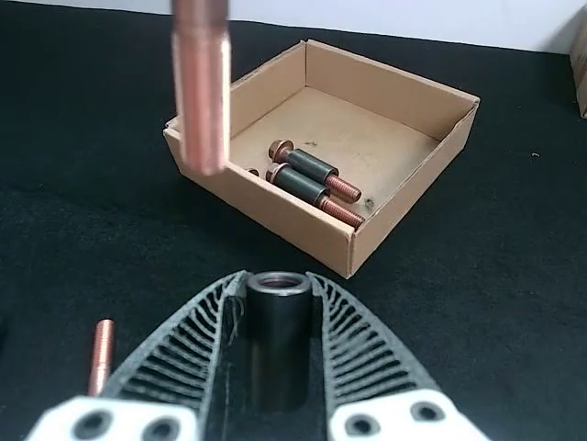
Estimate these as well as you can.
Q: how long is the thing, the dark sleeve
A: 1.6 inches end to end.
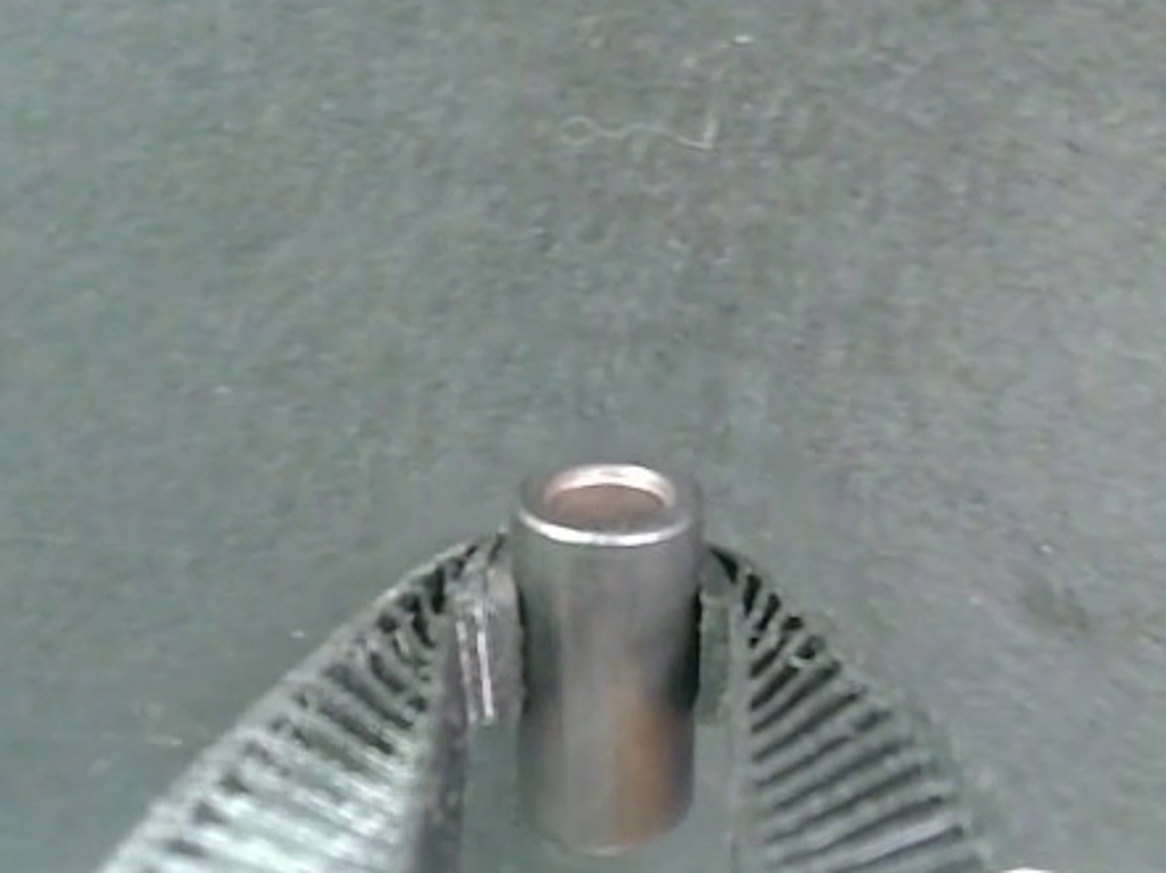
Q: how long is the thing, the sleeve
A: 1.6 inches end to end.
